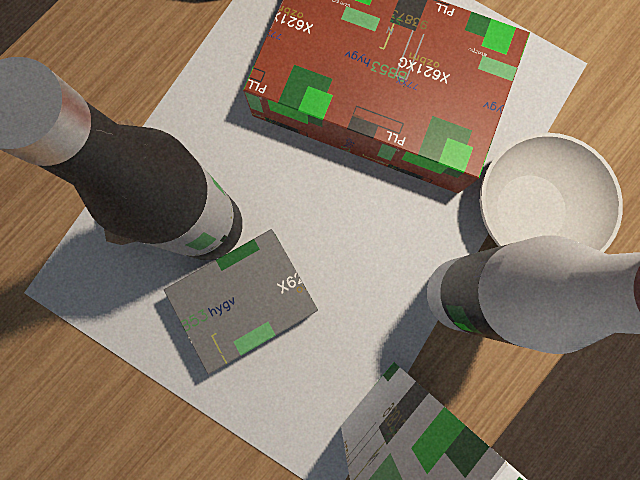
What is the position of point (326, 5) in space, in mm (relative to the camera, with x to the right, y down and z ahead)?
(5, -183, 334)

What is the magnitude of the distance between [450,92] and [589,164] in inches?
5.05

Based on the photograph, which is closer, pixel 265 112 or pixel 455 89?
pixel 455 89

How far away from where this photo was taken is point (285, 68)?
0.33 m

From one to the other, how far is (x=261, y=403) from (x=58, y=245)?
0.21 m

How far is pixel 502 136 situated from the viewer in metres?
0.37

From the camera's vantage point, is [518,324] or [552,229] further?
[552,229]

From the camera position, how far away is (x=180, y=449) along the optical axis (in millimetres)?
340

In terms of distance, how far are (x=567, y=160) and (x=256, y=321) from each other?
281 mm

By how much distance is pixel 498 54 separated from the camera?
32.9 centimetres

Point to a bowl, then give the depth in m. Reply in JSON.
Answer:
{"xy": [551, 192], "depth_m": 0.361}

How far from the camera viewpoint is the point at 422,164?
0.33m

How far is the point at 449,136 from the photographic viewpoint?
32.0 centimetres

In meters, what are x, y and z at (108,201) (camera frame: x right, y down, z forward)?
(-0.093, -0.017, 0.189)

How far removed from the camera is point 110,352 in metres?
0.35

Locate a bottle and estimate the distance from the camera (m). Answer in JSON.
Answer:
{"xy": [115, 165], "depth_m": 0.170}

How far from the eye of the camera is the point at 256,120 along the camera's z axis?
37.3 cm

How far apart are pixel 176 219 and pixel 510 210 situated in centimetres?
27.3

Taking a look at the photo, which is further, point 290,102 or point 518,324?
point 290,102
